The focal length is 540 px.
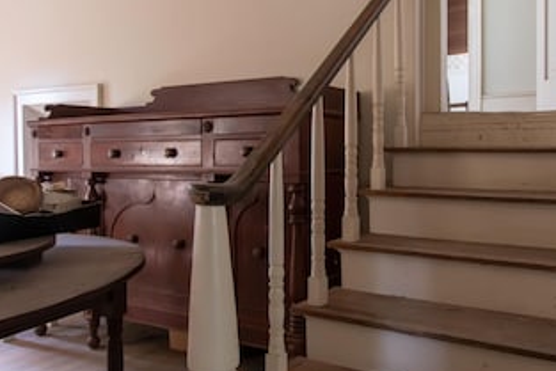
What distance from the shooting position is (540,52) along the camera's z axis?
9.37ft

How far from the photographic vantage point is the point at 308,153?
2.16m

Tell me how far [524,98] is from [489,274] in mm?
2019

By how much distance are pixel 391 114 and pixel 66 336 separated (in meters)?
2.17

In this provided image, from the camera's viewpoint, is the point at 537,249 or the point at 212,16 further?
the point at 212,16

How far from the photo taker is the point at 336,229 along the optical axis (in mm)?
2351

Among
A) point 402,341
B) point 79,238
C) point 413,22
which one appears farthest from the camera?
point 413,22

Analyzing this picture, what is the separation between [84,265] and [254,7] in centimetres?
191

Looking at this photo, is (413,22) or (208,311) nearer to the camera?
(208,311)

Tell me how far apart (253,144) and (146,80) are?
1.40m

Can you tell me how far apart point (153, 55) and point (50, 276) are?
2.23m

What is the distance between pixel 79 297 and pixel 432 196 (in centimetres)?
126

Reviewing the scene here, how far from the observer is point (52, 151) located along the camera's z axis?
3.07 m

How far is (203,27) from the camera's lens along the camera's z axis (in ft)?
10.3

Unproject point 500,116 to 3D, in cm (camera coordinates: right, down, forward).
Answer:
(98, -31, 232)

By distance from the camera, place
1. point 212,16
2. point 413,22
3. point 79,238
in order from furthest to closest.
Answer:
point 212,16 → point 413,22 → point 79,238

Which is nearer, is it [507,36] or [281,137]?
[281,137]

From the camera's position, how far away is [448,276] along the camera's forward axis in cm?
173

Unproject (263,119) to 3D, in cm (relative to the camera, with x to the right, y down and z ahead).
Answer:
(-6, -28, 228)

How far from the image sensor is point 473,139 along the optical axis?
239 cm

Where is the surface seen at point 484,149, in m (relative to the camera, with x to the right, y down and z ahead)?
(0.82, -0.15, 2.10)

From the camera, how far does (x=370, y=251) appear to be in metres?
1.85

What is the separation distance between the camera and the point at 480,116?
93.1 inches
